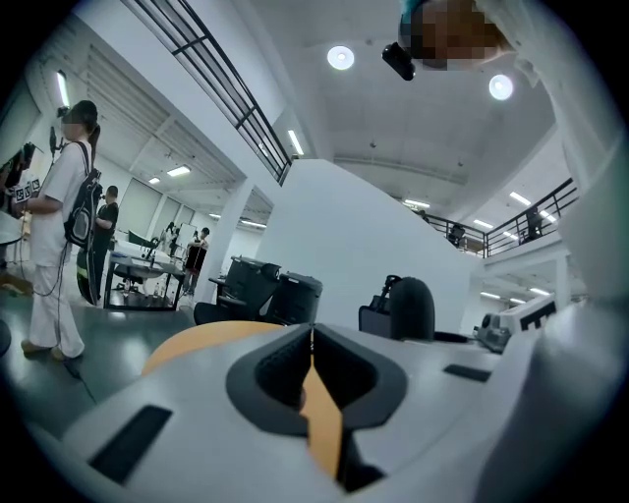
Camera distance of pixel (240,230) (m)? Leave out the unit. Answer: 6.29
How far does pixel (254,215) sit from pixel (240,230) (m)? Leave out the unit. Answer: 1.96
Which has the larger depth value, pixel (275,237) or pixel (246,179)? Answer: pixel (275,237)
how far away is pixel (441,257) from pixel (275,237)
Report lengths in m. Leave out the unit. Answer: 3.07
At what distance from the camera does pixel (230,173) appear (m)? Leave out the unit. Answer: 2.55
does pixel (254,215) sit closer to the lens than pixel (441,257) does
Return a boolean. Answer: False
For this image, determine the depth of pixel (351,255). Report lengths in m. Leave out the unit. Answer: 2.44
